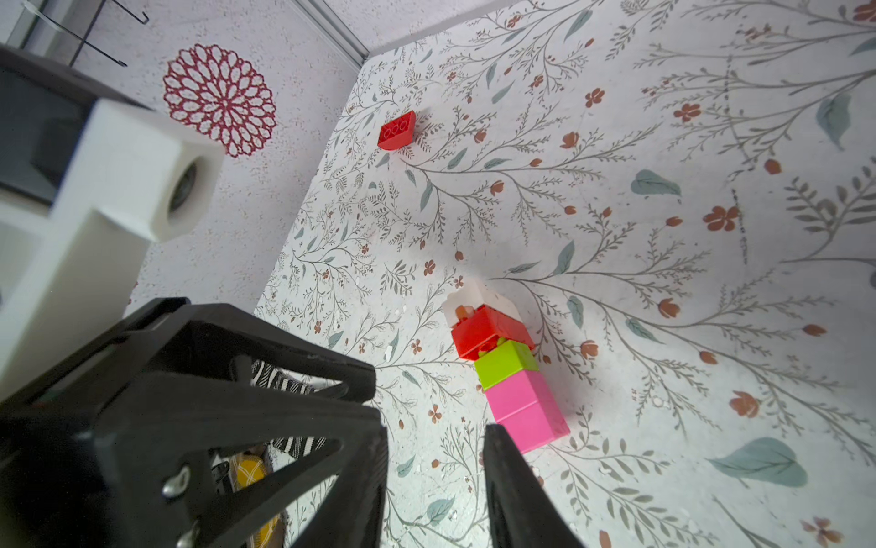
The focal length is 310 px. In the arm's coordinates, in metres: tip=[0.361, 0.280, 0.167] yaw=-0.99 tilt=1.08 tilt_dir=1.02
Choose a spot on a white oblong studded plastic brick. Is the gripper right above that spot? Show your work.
White oblong studded plastic brick: at (497, 301)
Going straight down, the gripper lands at: (564, 438)
Offset right in the picture ~ -0.033 m
Offset up in the picture ~ 0.085 m
Picture right, in the arm's axes = (cos(yaw), sin(yaw)) = (cos(-0.99), sin(-0.99)) = (0.549, -0.836)
Picture up, in the arm's axes = (-sin(yaw), cos(yaw)) = (0.836, 0.549)
Move = offset right * picture right + offset up * picture up = -0.033 * (0.549, -0.836) + 0.085 * (0.836, 0.549) = (0.053, 0.074) m
Goal = tip + move = (0.361, 0.280) + (0.053, 0.074) = (0.414, 0.354) m
Length of the move = sqrt(0.053**2 + 0.074**2) = 0.091 m
Lined up (within 0.02 m)? 0.091 >= 0.02, so no
